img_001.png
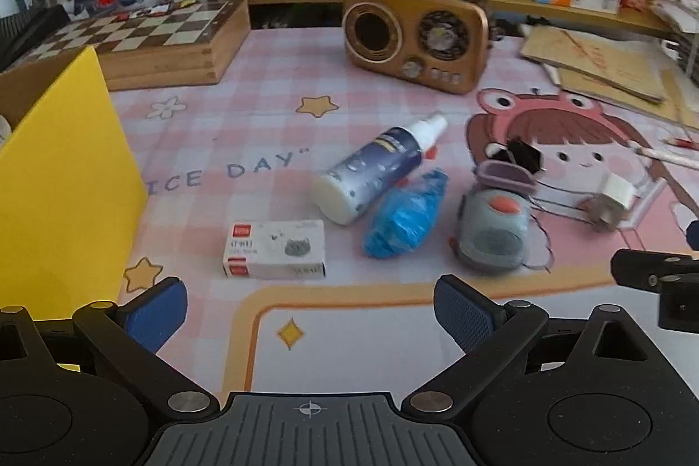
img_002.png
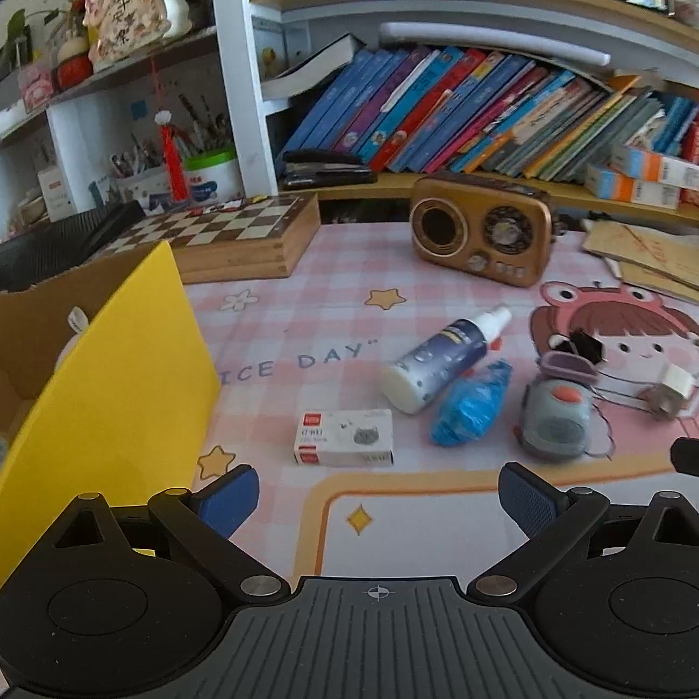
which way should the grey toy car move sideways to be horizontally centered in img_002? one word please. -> left
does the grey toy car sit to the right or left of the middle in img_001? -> right
